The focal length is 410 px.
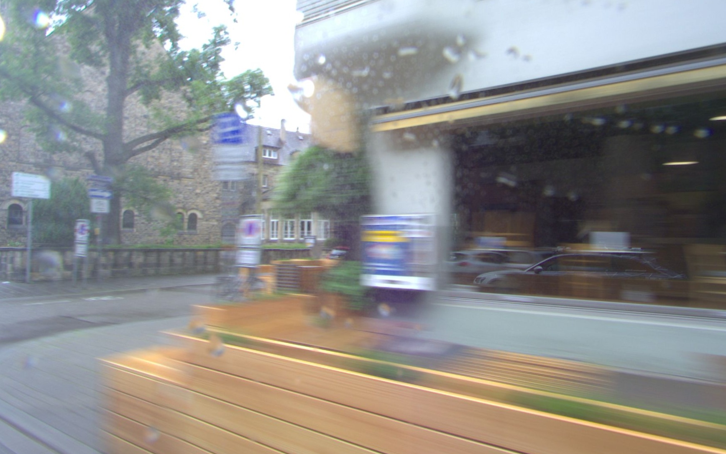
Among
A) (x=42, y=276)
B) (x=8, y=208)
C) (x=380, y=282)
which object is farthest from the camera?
(x=8, y=208)

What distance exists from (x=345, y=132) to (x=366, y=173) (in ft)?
2.24

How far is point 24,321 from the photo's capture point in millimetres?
7571

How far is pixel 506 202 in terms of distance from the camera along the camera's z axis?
1525 centimetres

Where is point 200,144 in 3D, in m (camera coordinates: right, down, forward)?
(-13.97, -6.75, 35.16)

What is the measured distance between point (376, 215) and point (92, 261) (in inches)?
551

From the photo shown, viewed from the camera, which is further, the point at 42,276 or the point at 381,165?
the point at 42,276

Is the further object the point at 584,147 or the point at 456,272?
the point at 584,147

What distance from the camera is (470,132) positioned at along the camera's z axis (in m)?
6.14

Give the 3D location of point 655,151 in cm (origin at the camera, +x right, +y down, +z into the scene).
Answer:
(704, -174, 997)

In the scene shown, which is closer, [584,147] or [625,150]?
[625,150]

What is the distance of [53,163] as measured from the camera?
2950 cm

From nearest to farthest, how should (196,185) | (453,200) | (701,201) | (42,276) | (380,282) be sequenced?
1. (380,282)
2. (453,200)
3. (701,201)
4. (42,276)
5. (196,185)

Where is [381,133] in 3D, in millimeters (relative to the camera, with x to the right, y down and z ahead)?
(288, -1403, 6432)

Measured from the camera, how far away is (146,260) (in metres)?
17.4

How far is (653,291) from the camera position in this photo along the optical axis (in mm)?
7211

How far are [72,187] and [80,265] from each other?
54.7 feet

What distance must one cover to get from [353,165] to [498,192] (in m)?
10.5

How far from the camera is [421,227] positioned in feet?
18.6

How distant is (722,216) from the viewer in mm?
9286

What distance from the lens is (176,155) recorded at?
112 ft

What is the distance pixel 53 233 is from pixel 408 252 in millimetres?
30207

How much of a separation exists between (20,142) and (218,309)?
94.5ft
